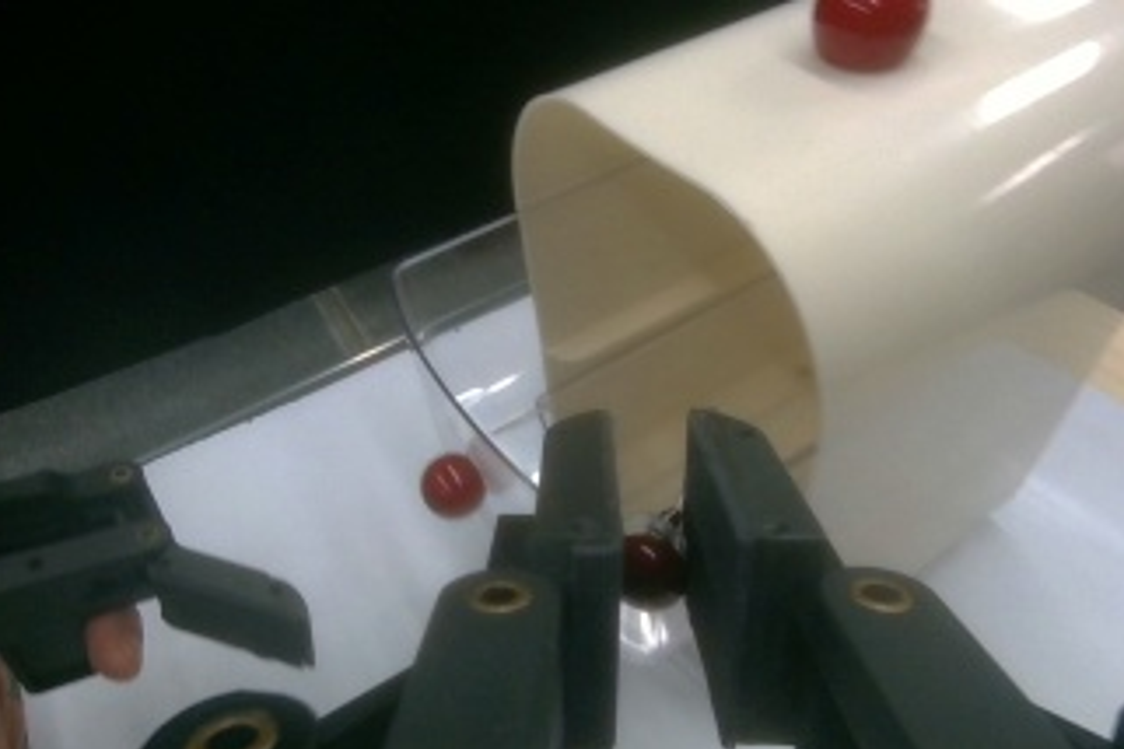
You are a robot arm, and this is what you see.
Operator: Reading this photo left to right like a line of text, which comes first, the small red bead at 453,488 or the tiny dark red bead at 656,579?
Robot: the small red bead
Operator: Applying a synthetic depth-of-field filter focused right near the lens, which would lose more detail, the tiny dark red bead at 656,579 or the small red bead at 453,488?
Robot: the small red bead
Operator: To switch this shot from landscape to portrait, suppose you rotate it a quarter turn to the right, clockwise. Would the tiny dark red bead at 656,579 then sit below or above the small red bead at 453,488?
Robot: below
